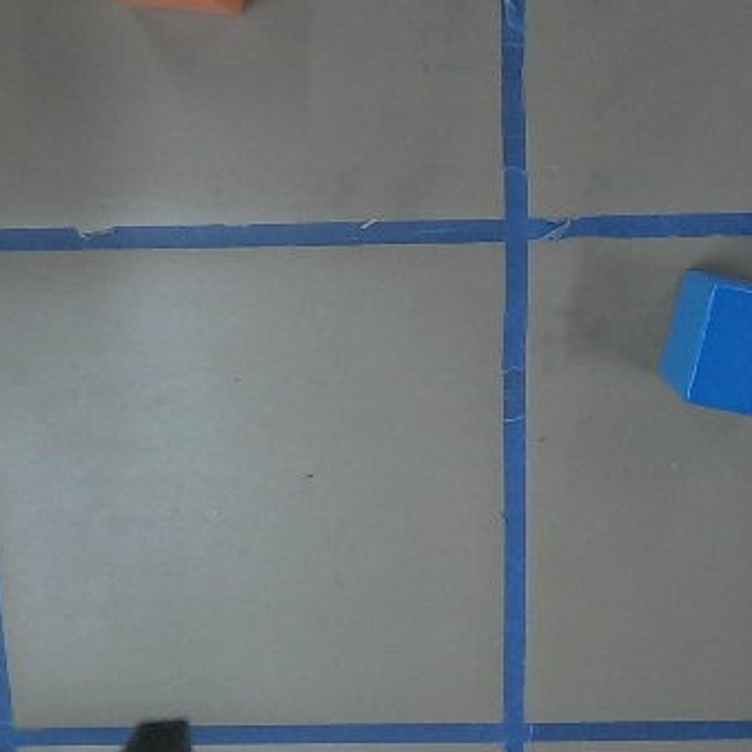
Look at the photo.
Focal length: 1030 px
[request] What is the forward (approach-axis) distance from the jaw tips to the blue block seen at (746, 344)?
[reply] 24.8 centimeters.
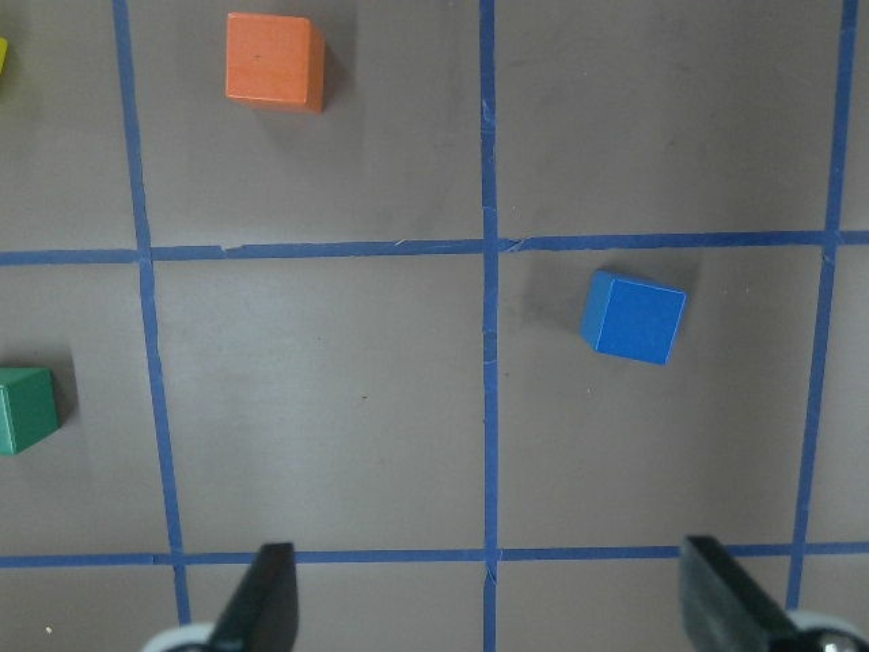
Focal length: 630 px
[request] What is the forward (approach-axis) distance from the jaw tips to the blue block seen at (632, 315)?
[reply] 24.6 centimeters.
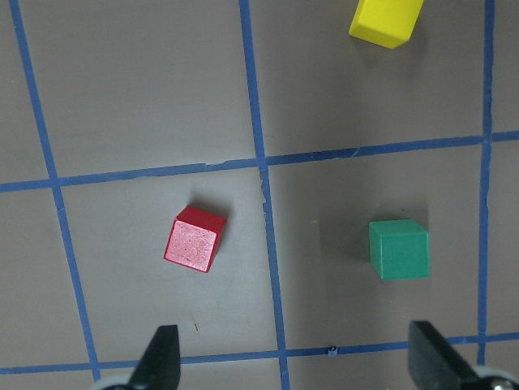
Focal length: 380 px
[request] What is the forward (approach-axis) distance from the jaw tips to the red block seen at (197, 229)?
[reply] 21.9 centimeters.
